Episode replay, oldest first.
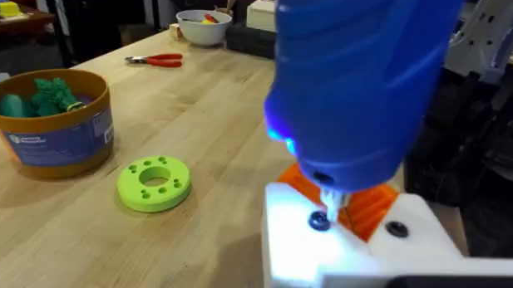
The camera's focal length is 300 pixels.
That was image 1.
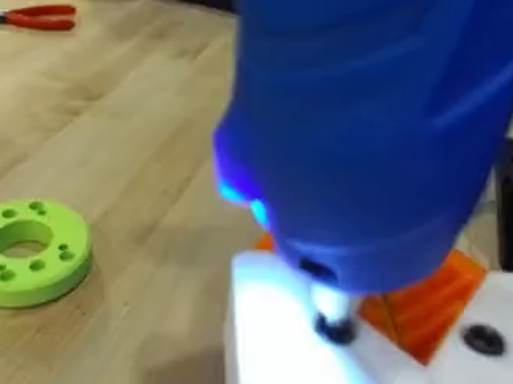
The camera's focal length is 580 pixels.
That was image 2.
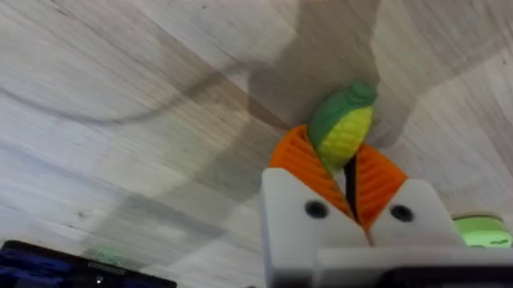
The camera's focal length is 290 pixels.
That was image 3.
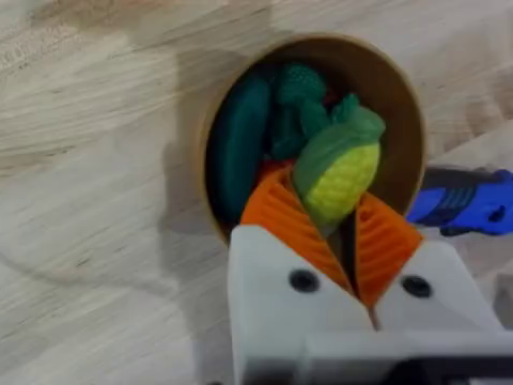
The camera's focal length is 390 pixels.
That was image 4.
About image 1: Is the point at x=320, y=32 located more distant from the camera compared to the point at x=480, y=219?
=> no
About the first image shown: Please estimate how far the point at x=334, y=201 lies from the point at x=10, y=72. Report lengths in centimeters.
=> 331.1
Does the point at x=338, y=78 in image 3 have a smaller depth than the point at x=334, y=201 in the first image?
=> no
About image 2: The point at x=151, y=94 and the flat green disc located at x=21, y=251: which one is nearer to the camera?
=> flat green disc located at x=21, y=251
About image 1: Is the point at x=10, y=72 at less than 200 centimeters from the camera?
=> no
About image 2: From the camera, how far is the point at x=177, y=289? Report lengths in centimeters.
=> 38.1
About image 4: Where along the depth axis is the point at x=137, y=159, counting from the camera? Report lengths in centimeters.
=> 29.5
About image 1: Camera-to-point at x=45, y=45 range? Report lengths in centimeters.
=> 311.2
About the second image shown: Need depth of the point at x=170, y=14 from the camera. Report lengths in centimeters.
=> 78.7
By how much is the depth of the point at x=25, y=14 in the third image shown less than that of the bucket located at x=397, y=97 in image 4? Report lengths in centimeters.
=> 10.5
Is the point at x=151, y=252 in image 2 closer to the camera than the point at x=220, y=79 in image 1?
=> yes
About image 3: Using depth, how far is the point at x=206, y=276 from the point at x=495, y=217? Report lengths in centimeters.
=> 29.0
